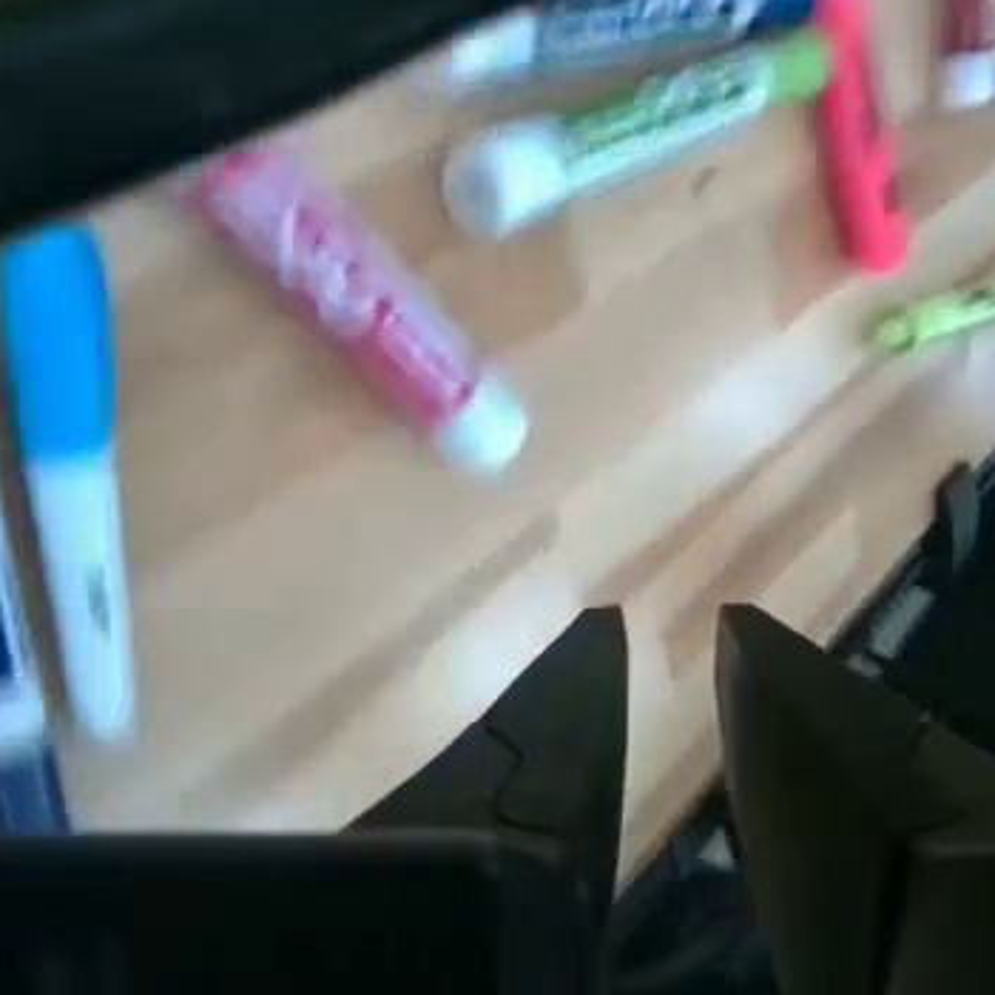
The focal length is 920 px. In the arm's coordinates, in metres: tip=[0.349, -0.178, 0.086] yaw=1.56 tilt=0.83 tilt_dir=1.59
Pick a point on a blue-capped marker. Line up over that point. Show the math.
Blue-capped marker: pixel (55, 282)
Going straight down, the gripper lands at: (267, 483)
Error right in the picture ≈ -0.033 m
Error up in the picture ≈ 0.040 m
Picture right, in the arm's axes = (cos(yaw), sin(yaw)) = (cos(1.56), sin(1.56)) = (0.011, 1.000)
Picture up, in the arm's axes = (-sin(yaw), cos(yaw)) = (-1.000, 0.011)
Move = error right * picture right + error up * picture up = -0.033 * (0.011, 1.000) + 0.040 * (-1.000, 0.011) = (-0.040, -0.033) m
New position = tip + move = (0.349, -0.178) + (-0.040, -0.033) = (0.309, -0.211) m
Length of the move = sqrt((-0.040)^2 + (-0.033)^2) = 0.052 m
Already lined up (within 0.02 m)? 0.052 >= 0.02, so no
